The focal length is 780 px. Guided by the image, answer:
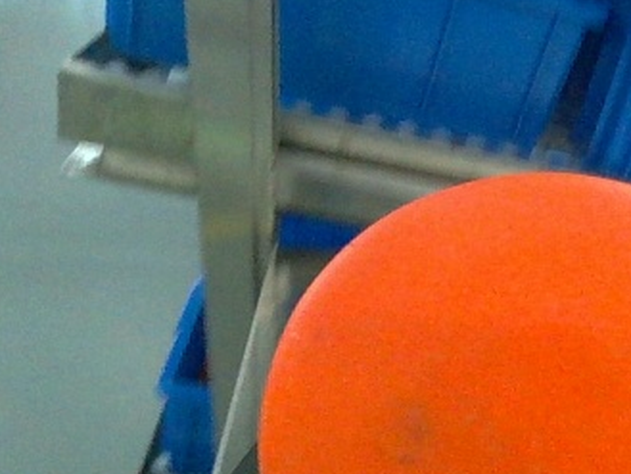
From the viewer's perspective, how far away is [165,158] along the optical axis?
0.73 meters

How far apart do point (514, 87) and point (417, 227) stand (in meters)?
0.73

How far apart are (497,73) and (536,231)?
28.40 inches

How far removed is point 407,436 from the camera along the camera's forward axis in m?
0.06

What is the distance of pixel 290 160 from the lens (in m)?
0.70

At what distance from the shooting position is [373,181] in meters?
0.69

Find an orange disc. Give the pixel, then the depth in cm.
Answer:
(582,436), 6.0 cm

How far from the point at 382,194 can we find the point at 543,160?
7.50 inches

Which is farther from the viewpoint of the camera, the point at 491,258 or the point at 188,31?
the point at 188,31

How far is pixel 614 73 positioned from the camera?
27.81 inches

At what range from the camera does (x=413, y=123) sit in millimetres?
783

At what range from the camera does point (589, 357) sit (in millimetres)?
61

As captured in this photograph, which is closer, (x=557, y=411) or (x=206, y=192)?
(x=557, y=411)

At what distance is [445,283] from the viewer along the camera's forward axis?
2.56 inches

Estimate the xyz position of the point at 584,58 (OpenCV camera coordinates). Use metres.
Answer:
(0.294, -0.199, 0.819)

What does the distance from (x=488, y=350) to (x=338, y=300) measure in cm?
1.4

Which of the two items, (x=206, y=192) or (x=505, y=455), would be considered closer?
(x=505, y=455)

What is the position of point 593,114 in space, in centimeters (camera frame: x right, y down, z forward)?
(28.1, -12.6, 75.5)
